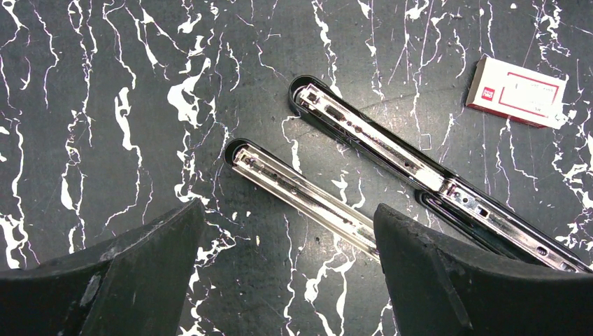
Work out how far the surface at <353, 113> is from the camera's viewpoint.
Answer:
around 23.0 centimeters
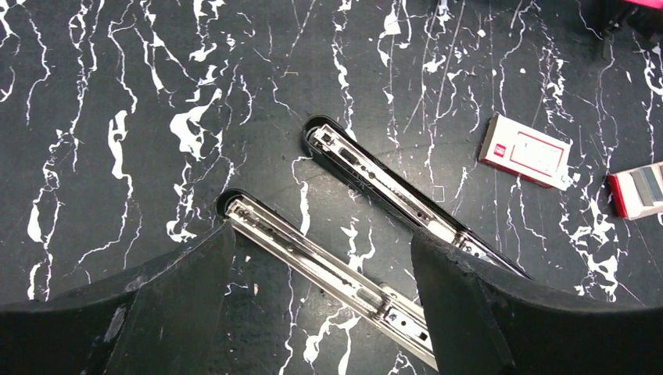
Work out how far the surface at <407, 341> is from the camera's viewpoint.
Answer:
around 24.0 centimeters
